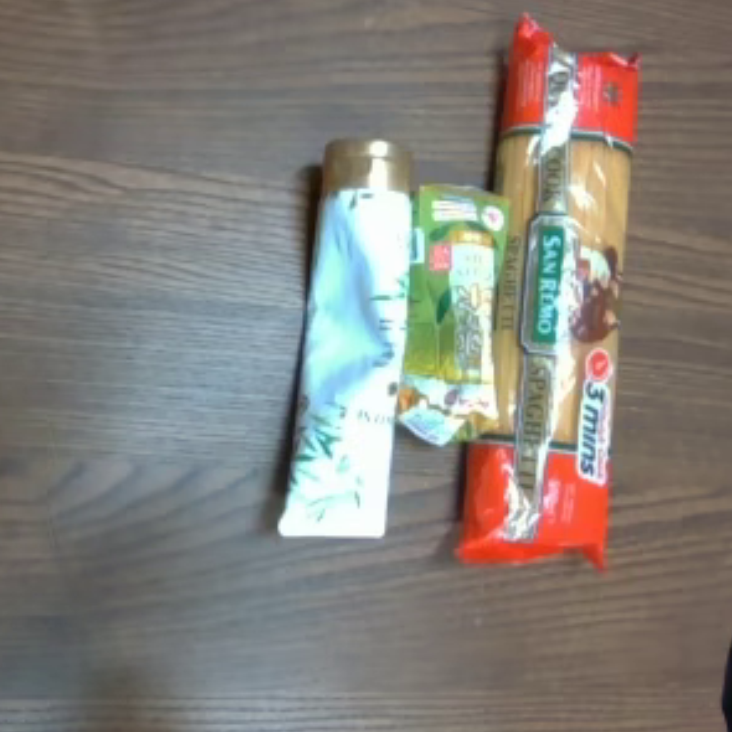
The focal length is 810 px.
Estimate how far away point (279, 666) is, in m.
0.44
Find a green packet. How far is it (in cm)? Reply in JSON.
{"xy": [447, 410], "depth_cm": 42.0}
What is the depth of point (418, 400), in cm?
42.2
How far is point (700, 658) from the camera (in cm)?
49.4
